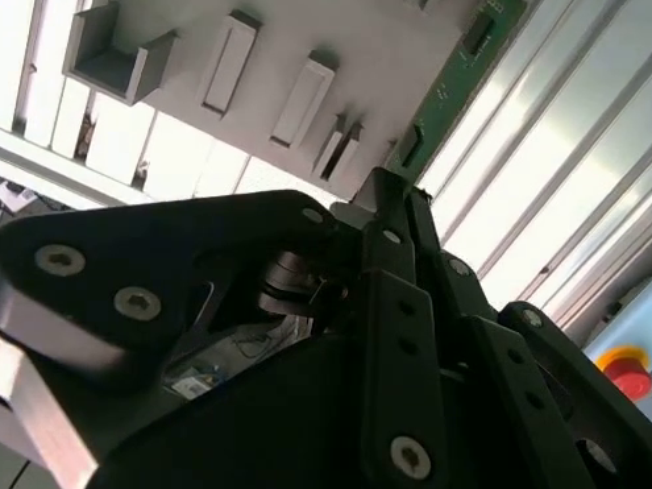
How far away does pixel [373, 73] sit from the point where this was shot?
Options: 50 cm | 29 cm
29 cm
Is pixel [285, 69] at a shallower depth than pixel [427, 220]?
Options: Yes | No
No
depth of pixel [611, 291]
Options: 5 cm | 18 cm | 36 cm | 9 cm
36 cm
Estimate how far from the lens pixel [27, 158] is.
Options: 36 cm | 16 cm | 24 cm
36 cm
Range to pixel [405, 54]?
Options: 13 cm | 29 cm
29 cm
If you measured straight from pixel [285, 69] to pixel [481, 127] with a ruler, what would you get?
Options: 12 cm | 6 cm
12 cm
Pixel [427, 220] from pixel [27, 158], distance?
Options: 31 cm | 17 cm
31 cm
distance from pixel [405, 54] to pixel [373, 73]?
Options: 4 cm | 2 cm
2 cm
